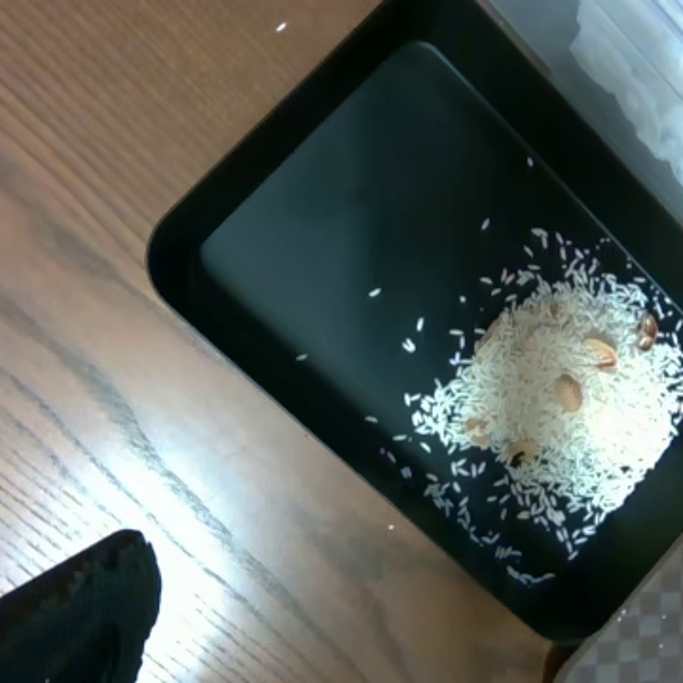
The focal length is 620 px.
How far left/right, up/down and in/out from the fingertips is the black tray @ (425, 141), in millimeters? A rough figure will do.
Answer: 3mm right, 27mm up, 251mm forward
